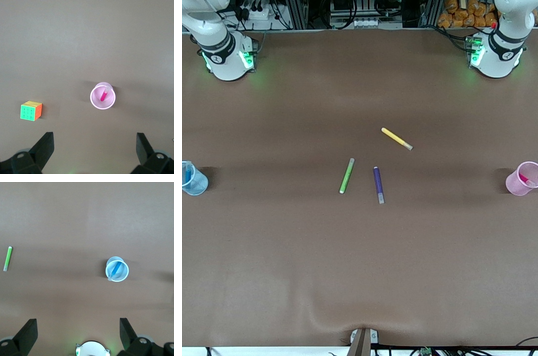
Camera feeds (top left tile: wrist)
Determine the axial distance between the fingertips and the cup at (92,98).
36.2 centimeters along the approach axis.

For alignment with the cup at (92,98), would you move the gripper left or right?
From what I can see, left.

